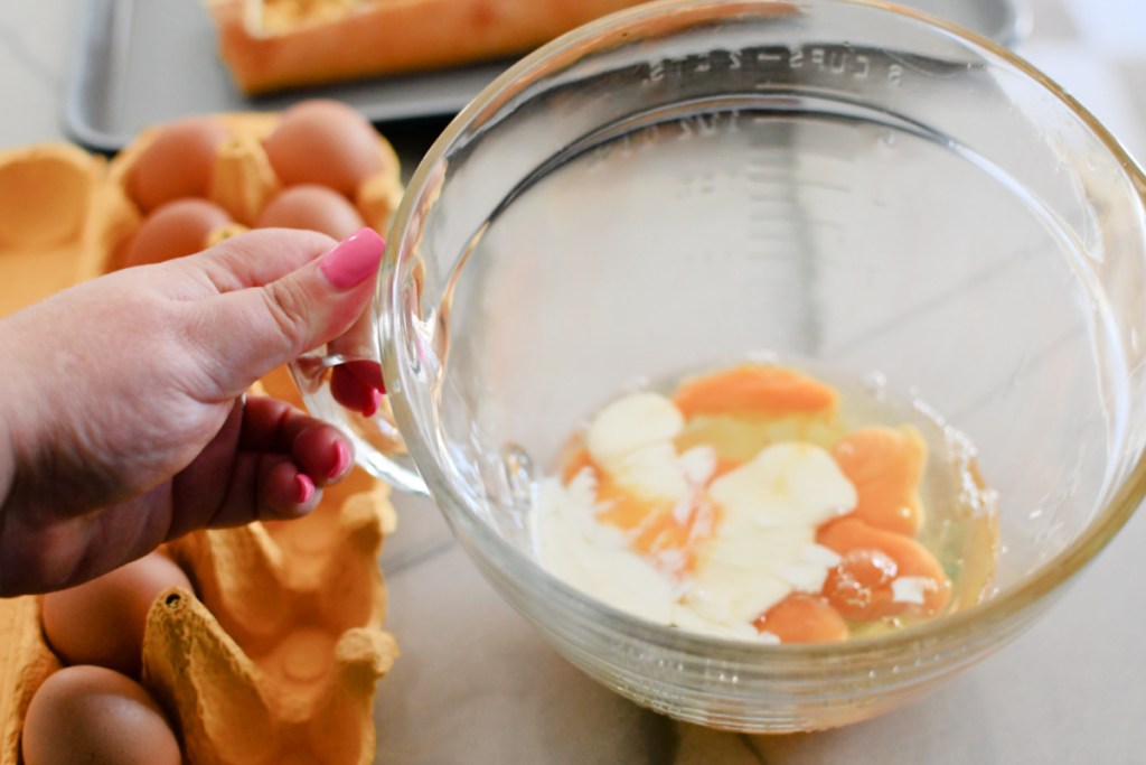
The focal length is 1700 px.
> camera to the brown egg located at <109, 614> distance pls
In cm, please.
roughly 53.6 centimetres
> camera to point <294, 531> distance pls
In cm, please.
roughly 60.6 centimetres
> camera to point <74, 202> distance pls
In cm, please.
roughly 73.1 centimetres
> camera to point <1140, 196> distance pls
In cm, please.
roughly 50.7 centimetres
